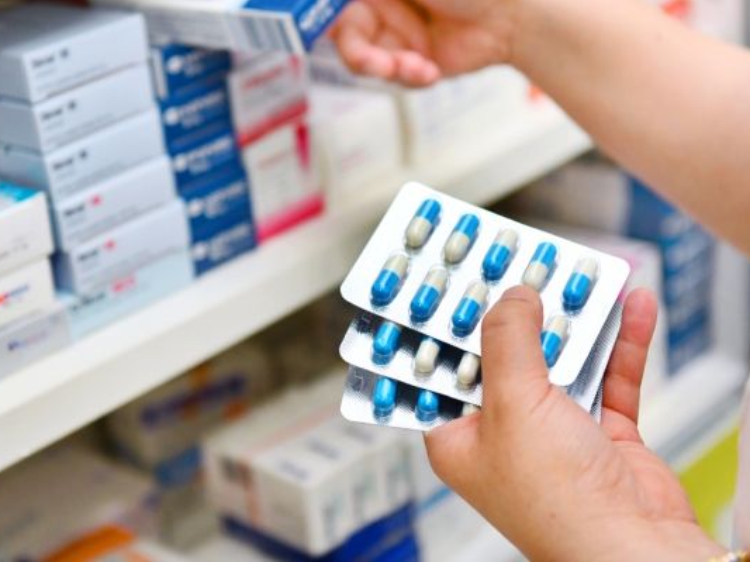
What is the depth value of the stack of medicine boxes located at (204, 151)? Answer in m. 1.108 meters.
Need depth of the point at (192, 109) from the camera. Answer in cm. 109.4 centimeters.
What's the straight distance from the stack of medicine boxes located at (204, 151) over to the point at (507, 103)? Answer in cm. 27.7 centimeters.
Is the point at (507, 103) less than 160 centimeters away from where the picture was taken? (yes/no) Yes.
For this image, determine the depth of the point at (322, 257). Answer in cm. 113.7 centimeters.
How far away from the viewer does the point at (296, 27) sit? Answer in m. 1.016 meters.
